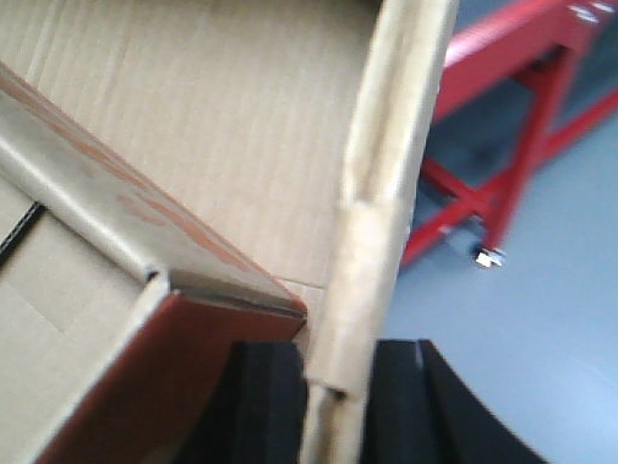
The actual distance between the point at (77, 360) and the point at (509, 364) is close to 0.970 metres.
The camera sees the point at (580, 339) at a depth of 1.058 metres.
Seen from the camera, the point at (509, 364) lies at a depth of 1.076 metres.
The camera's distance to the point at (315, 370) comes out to 0.095 metres.
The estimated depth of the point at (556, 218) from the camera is 1.062 metres.
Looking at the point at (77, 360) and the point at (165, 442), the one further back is the point at (77, 360).
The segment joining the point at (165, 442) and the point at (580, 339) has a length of 1.015 metres.
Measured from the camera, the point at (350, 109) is 0.272 metres away.
